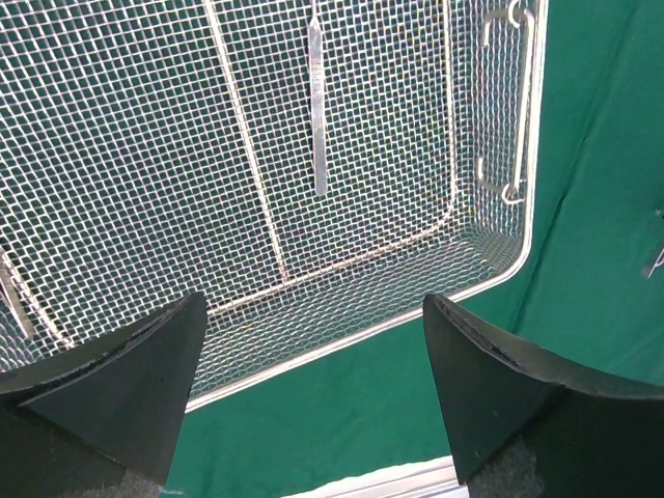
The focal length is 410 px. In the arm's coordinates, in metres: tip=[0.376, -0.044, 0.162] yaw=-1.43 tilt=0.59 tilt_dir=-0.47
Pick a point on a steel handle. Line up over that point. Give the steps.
Steel handle: pixel (520, 18)
Where the gripper would land: (247, 199)
Offset right in the picture ≈ 0.150 m
Offset up in the picture ≈ 0.107 m
Picture right, in the arm's axes = (cos(yaw), sin(yaw)) = (cos(-1.43), sin(-1.43)) = (0.140, -0.990)
Picture up, in the arm's axes = (-sin(yaw), cos(yaw)) = (0.990, 0.140)
Move = offset right × picture right + offset up × picture up = 0.150 × (0.140, -0.990) + 0.107 × (0.990, 0.140) = (0.127, -0.134) m
Target = tip + move = (0.376, -0.044) + (0.127, -0.134) = (0.503, -0.178) m
Distance to move = √(0.127² + (-0.134)²) = 0.185 m
Lined up before moving (within 0.02 m)? 0.185 ≥ 0.02, so no
